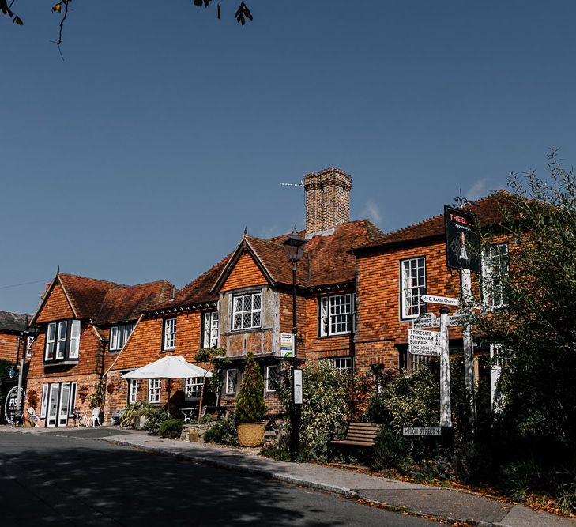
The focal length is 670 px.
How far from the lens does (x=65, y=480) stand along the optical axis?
1230 cm

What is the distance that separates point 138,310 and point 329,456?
20103 millimetres

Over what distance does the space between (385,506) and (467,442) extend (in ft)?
10.3

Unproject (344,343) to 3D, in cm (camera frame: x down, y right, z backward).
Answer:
(300, 214, -2506)

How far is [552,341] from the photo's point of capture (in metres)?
10.4

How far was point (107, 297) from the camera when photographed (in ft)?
124

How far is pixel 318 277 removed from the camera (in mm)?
26797

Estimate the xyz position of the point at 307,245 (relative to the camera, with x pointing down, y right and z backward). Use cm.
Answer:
(-80, 87, -2948)

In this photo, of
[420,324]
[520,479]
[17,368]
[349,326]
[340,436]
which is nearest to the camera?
[520,479]

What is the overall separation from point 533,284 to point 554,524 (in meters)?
3.67

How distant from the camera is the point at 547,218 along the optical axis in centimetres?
1168

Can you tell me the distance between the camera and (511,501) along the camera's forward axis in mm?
10719

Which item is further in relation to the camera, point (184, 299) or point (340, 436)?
point (184, 299)

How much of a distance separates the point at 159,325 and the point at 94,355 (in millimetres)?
5215

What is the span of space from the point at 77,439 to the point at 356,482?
44.5 feet

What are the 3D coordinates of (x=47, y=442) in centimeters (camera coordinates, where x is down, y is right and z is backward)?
(569, -762, -2119)

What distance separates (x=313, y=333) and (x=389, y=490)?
1467cm

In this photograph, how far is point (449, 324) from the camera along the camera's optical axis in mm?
13273

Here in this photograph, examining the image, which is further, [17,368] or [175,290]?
[17,368]

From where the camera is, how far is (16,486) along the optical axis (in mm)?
11633

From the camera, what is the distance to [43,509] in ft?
31.4

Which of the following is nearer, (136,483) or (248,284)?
(136,483)

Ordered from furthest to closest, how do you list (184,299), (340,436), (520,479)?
(184,299) → (340,436) → (520,479)
